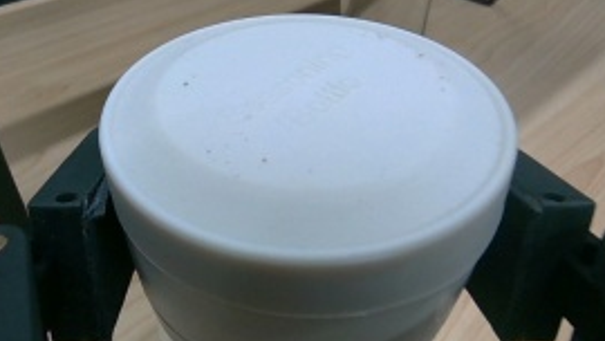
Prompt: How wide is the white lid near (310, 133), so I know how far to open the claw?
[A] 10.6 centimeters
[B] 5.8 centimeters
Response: B

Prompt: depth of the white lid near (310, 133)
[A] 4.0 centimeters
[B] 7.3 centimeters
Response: B

